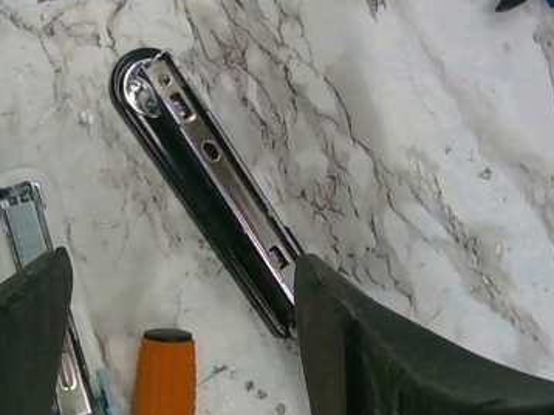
[INFO] claw tip to the orange-handled screwdriver @ x=164, y=367 distance (centimeters): 11.6
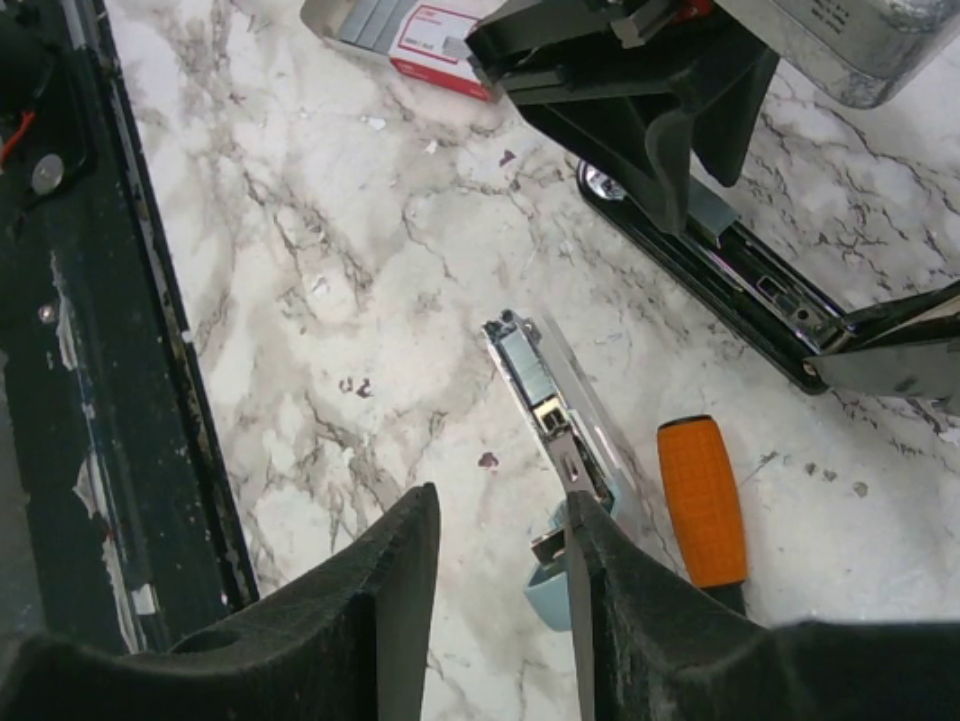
[INFO] claw tip to the orange-handled screwdriver @ x=703, y=500 distance (centimeters): 13.4
